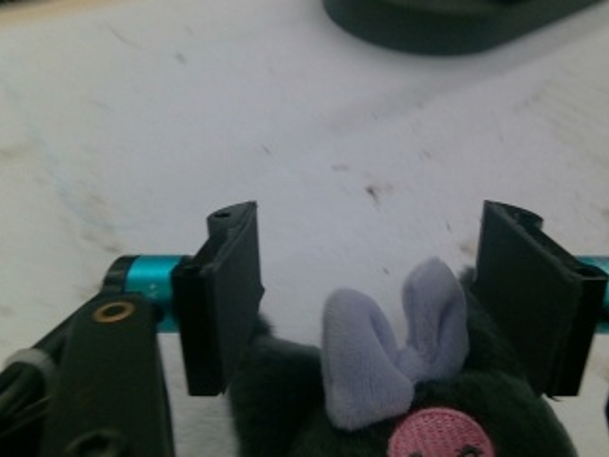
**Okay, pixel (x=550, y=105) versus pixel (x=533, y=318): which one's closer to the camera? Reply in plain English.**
The closer one is pixel (x=533, y=318).

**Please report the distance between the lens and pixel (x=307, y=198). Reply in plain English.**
18.8 cm, roughly.

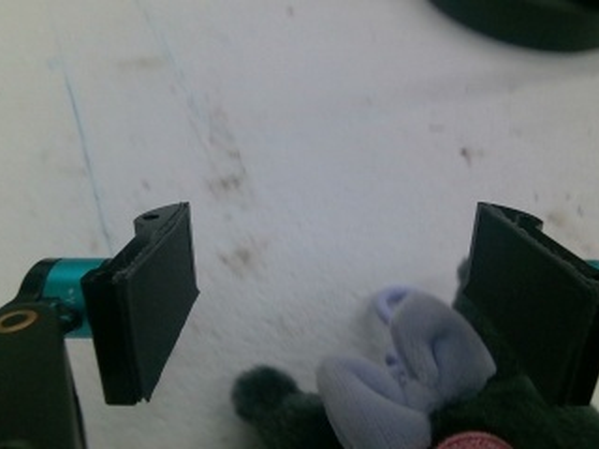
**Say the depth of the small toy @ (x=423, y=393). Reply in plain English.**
Estimated at 10.2 cm.

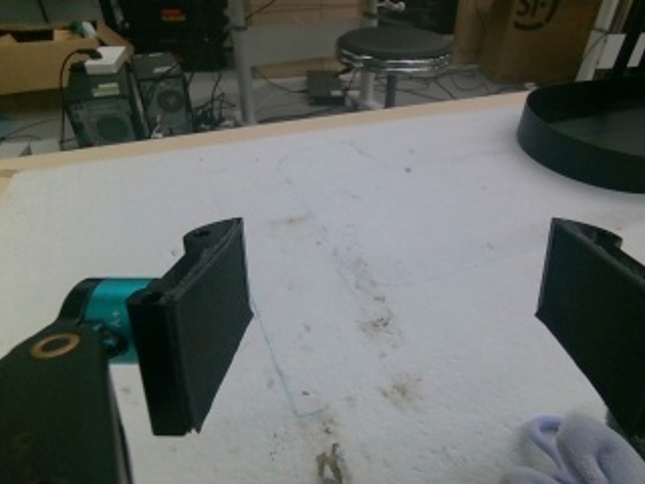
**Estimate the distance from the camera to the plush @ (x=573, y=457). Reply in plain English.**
The camera is 11.9 cm from the plush @ (x=573, y=457).

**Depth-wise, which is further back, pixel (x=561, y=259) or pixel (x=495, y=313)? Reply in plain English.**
I think pixel (x=495, y=313).

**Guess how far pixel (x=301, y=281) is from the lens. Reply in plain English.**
Approximately 23.3 cm.

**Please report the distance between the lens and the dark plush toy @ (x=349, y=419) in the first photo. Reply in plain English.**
It's 9.4 cm away.

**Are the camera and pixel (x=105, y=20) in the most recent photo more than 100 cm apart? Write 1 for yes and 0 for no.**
1

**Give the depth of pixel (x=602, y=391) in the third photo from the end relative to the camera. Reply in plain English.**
The camera is 13.0 cm from pixel (x=602, y=391) in the third photo from the end.

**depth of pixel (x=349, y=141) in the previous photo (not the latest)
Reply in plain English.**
Somewhere near 19.7 cm.

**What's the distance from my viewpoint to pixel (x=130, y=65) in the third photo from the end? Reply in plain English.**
Maybe 25.2 cm.

